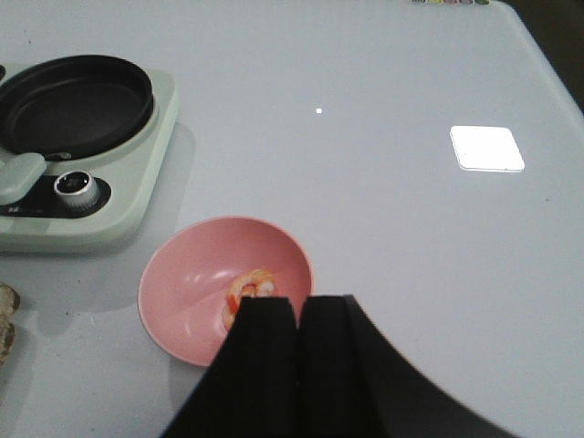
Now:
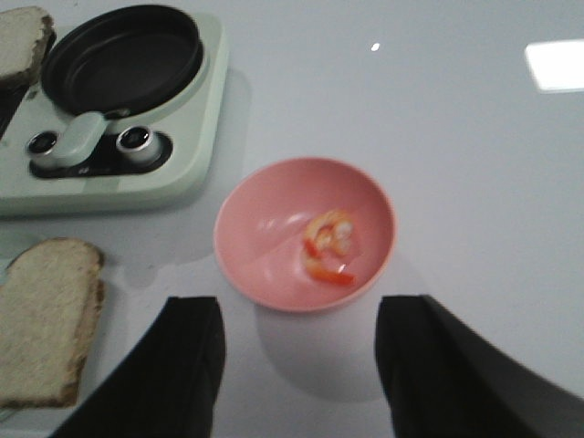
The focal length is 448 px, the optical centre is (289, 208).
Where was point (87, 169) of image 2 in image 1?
[17, 208]
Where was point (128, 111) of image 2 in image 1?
[69, 155]
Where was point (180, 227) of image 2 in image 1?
[105, 274]
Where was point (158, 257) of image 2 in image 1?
[77, 303]
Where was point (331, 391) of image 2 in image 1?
out of view
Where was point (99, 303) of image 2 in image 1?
[6, 349]
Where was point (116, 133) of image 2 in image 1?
[55, 176]
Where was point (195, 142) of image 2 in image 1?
[132, 192]
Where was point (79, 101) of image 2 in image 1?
[20, 140]
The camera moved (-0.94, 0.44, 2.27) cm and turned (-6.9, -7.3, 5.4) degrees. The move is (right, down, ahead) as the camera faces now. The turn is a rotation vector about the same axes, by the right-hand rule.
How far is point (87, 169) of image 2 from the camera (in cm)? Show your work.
In image 1: (17, 208)
Lens distortion: small
With the camera's turn undone = (17, 208) rotated by (6.9, 7.3, -5.4) degrees = (88, 177)
Shift in y = 177 - 169 = 8 px, too small to triangulate
Depth ≈ 39.4 cm
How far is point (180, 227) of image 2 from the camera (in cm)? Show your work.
In image 1: (105, 274)
Lens distortion: small
With the camera's turn undone = (105, 274) rotated by (6.9, 7.3, -5.4) degrees = (175, 231)
Shift in x = 175 - 180 = -5 px, too small to triangulate
Depth ≈ 41.8 cm
